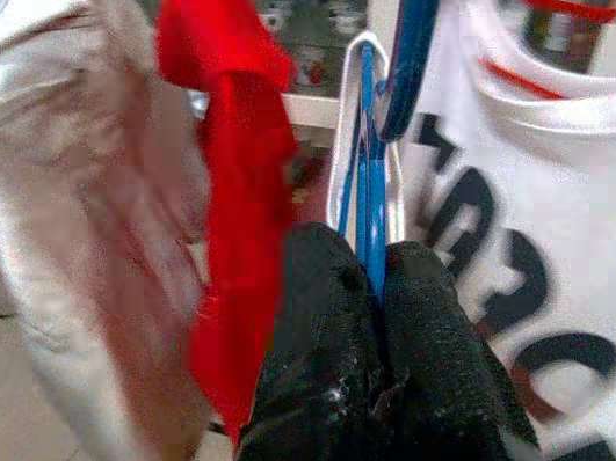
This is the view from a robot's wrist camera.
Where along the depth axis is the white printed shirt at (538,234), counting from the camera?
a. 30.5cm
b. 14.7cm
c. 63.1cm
a. 30.5cm
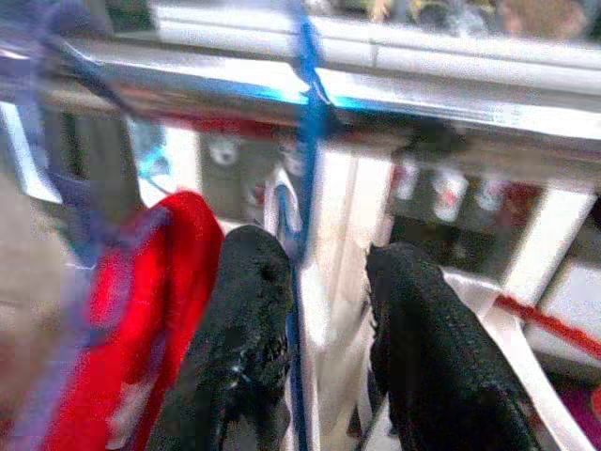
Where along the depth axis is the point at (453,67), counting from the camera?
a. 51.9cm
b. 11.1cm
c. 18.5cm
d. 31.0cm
a. 51.9cm
